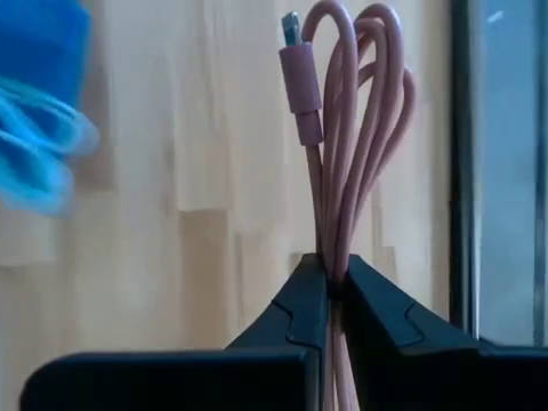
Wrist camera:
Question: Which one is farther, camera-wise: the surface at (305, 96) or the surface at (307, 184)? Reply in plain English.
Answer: The surface at (307, 184) is further away.

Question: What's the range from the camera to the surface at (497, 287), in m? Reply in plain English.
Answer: 1.730 metres, roughly.

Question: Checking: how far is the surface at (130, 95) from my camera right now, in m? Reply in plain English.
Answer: Somewhere near 0.277 metres.

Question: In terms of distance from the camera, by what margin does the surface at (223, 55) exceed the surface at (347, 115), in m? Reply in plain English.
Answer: Around 0.188 metres deeper.

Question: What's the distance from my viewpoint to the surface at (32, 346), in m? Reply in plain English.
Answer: It's about 0.273 metres away.

